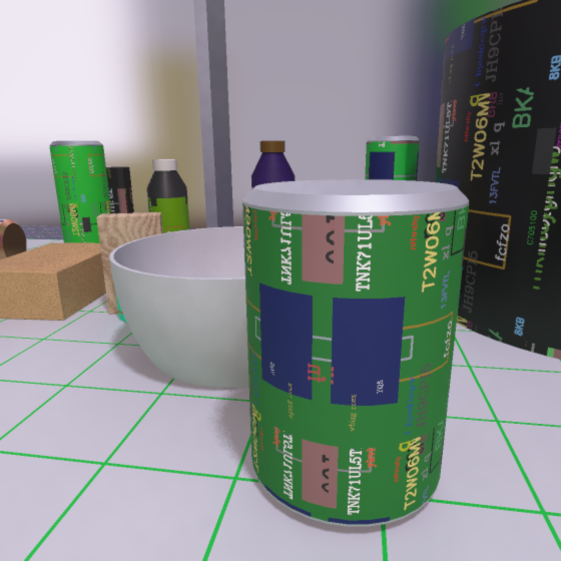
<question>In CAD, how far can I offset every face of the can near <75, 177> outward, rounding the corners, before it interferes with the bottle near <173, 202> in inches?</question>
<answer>2.3</answer>
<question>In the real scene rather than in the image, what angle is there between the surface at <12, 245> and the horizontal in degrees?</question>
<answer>90</answer>
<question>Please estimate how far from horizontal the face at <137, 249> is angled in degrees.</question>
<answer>88</answer>
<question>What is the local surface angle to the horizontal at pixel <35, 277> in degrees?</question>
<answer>89</answer>
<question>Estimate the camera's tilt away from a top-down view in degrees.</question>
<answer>74</answer>
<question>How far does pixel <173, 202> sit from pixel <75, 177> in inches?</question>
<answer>4.8</answer>
